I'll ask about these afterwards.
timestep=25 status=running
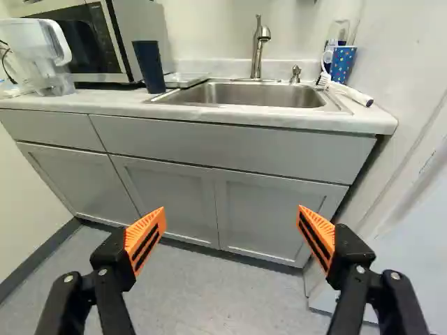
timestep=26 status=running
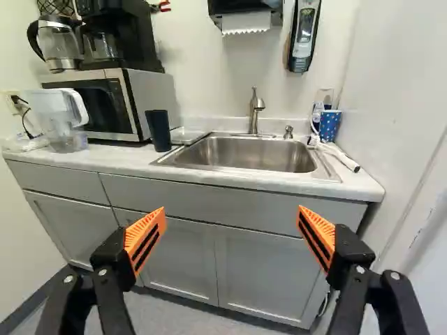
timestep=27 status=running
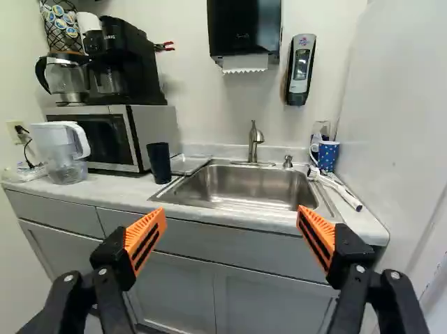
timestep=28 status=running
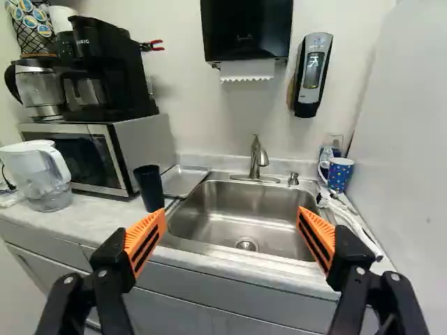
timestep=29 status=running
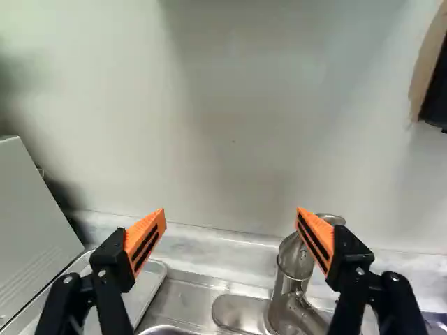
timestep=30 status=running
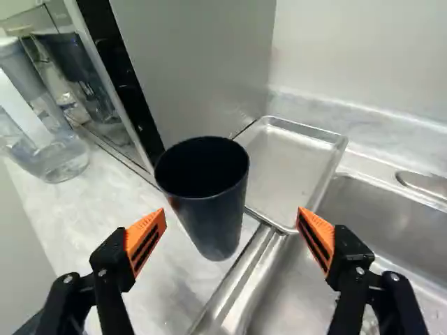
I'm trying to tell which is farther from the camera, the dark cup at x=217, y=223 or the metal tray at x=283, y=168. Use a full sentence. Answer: In terms of distance to the camera, between the dark cup at x=217, y=223 and the metal tray at x=283, y=168 the larger belongs to the metal tray.
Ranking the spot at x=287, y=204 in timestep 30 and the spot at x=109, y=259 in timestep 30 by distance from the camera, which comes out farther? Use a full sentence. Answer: Of the spot at x=287, y=204 in timestep 30 and the spot at x=109, y=259 in timestep 30, the more remote from the camera is the spot at x=287, y=204 in timestep 30.
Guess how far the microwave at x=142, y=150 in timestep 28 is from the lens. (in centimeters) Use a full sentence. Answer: From the lens, the microwave at x=142, y=150 in timestep 28 is about 73.6 cm away.
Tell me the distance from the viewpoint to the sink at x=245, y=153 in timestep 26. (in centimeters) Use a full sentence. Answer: The sink at x=245, y=153 in timestep 26 is at a depth of 95.2 cm.
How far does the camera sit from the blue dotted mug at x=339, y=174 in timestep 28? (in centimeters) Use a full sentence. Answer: The distance from the camera to the blue dotted mug at x=339, y=174 in timestep 28 is 69.9 cm.
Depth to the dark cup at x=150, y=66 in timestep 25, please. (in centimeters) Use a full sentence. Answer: The camera is separated from the dark cup at x=150, y=66 in timestep 25 by 59.9 cm.
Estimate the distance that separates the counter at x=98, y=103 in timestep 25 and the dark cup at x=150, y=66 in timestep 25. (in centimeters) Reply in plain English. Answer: Straight-line distance, the counter at x=98, y=103 in timestep 25 to the dark cup at x=150, y=66 in timestep 25: 22.3 cm.
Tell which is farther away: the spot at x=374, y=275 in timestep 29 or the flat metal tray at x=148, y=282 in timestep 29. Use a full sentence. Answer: Looking at the spot at x=374, y=275 in timestep 29 and the flat metal tray at x=148, y=282 in timestep 29, the one further back is the flat metal tray at x=148, y=282 in timestep 29.
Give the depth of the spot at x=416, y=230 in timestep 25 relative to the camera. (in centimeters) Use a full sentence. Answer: The estimated depth of the spot at x=416, y=230 in timestep 25 from the camera is 39.9 cm.
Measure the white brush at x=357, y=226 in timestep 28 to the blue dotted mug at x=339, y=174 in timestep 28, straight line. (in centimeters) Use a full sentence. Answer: The estimated distance from the blue dotted mug at x=339, y=174 in timestep 28 to the white brush at x=357, y=226 in timestep 28 is 24.6 cm.
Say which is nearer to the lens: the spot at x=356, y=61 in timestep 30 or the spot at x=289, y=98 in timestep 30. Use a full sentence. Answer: Between the spot at x=356, y=61 in timestep 30 and the spot at x=289, y=98 in timestep 30, the one that comes first in depth is the spot at x=356, y=61 in timestep 30.
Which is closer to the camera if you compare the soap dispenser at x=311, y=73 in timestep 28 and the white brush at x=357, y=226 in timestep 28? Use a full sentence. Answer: Between the soap dispenser at x=311, y=73 in timestep 28 and the white brush at x=357, y=226 in timestep 28, the one closer to the camera is the white brush.
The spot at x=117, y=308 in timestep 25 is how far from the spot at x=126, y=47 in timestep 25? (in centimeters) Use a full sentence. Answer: Measured in 3D, the distance from the spot at x=126, y=47 in timestep 25 to the spot at x=117, y=308 in timestep 25 is 86.5 cm.
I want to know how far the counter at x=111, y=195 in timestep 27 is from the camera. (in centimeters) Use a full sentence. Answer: In camera coordinates, the counter at x=111, y=195 in timestep 27 has a depth of 63.5 cm.
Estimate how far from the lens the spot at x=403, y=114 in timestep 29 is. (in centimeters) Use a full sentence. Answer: The z-distance from the camera to the spot at x=403, y=114 in timestep 29 is 21.2 cm.
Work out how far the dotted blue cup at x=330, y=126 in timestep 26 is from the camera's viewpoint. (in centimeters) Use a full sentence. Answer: The range from the camera to the dotted blue cup at x=330, y=126 in timestep 26 is 77.9 cm.
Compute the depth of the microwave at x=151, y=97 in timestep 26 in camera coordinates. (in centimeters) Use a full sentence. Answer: The z-distance from the camera to the microwave at x=151, y=97 in timestep 26 is 80.2 cm.
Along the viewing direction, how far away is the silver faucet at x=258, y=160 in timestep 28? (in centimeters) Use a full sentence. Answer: Along the camera's viewing axis, the silver faucet at x=258, y=160 in timestep 28 is 78.2 cm out.
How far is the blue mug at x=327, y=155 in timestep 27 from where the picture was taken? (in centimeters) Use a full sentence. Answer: The blue mug at x=327, y=155 in timestep 27 appears at a camera distance of 78.8 cm.
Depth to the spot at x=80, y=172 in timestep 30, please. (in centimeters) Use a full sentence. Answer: From the lens, the spot at x=80, y=172 in timestep 30 is about 39.8 cm away.
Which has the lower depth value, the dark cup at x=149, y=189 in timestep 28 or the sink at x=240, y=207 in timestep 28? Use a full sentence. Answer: Between the sink at x=240, y=207 in timestep 28 and the dark cup at x=149, y=189 in timestep 28, the nearer to the camera turns out to be the dark cup.
